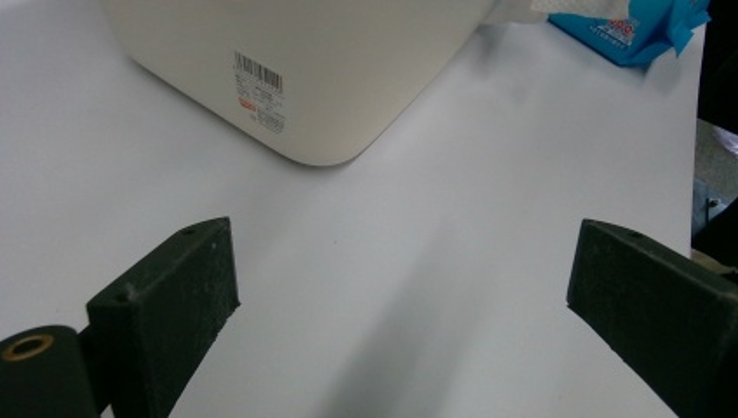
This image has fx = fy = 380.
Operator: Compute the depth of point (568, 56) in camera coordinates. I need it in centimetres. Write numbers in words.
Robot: thirty-three centimetres
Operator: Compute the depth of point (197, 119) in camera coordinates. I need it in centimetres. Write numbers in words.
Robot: twenty-one centimetres
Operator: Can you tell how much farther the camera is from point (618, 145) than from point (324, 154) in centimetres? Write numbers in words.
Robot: nine centimetres
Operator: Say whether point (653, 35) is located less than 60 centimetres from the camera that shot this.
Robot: yes
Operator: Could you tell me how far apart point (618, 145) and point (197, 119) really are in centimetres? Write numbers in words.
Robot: twenty-nine centimetres
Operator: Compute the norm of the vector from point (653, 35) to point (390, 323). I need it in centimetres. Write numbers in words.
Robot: thirty-four centimetres
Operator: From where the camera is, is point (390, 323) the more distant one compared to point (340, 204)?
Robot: no
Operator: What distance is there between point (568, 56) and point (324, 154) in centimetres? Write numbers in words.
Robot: twenty-seven centimetres
